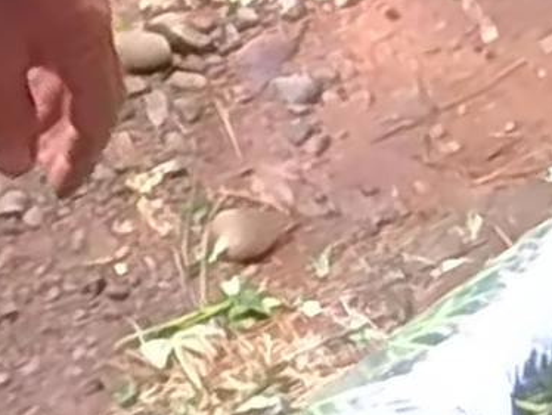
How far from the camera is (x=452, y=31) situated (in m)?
1.670

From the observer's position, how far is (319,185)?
4.693 ft

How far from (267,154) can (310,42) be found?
25.4 cm

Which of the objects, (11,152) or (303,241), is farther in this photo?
(303,241)

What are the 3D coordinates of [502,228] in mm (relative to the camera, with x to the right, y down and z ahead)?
(276, 24, 1347)

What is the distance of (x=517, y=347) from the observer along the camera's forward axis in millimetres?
740

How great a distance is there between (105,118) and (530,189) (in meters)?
0.938

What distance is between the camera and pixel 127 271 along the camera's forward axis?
1.355 meters

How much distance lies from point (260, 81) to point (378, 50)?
0.182 m

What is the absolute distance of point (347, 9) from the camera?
1.712m

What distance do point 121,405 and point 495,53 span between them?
0.770 m

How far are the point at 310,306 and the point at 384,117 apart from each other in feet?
1.124

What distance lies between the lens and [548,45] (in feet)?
5.317

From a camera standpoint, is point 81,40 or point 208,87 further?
point 208,87

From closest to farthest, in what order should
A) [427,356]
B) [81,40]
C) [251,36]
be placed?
1. [81,40]
2. [427,356]
3. [251,36]

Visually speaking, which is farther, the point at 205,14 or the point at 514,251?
the point at 205,14

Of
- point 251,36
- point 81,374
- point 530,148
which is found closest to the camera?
point 81,374

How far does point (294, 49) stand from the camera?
164.8 centimetres

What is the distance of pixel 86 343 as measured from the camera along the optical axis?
50.17 inches

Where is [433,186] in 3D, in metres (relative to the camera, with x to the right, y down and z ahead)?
(0.199, -0.026, 1.407)

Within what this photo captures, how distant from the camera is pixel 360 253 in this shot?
1.344 metres

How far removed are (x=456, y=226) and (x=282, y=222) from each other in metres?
0.215

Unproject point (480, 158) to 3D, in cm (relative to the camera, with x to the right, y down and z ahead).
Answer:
(26.4, -6.3, 143.6)
